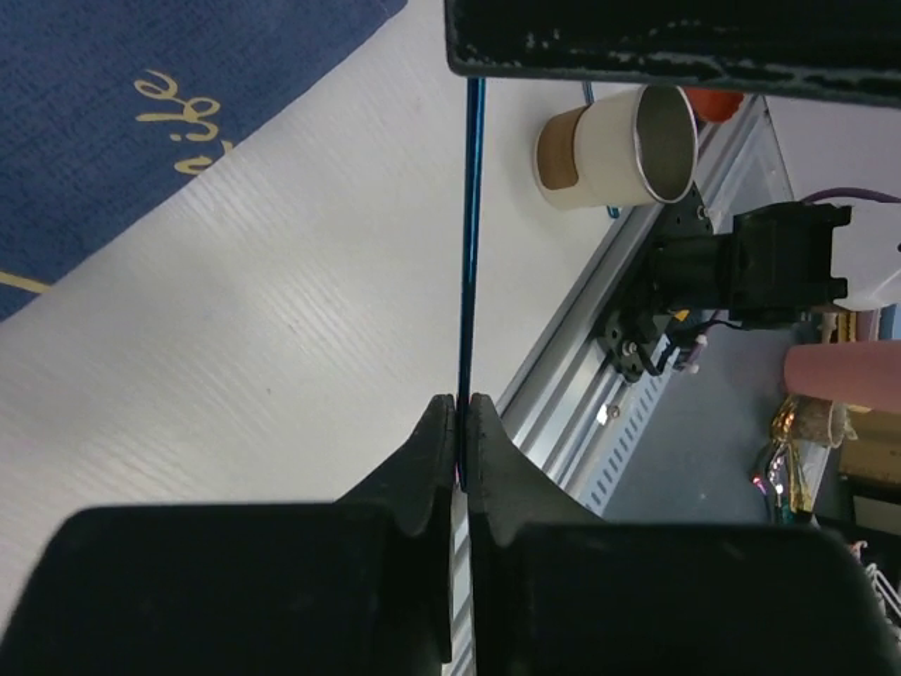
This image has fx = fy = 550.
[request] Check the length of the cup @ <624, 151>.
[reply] The longest visible dimension of the cup @ <624, 151> is 10.4 cm.
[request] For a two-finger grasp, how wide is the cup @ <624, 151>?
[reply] The cup @ <624, 151> has a width of 6.5 cm.
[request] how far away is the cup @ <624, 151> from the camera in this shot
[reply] The z-distance from the camera to the cup @ <624, 151> is 31.8 cm.
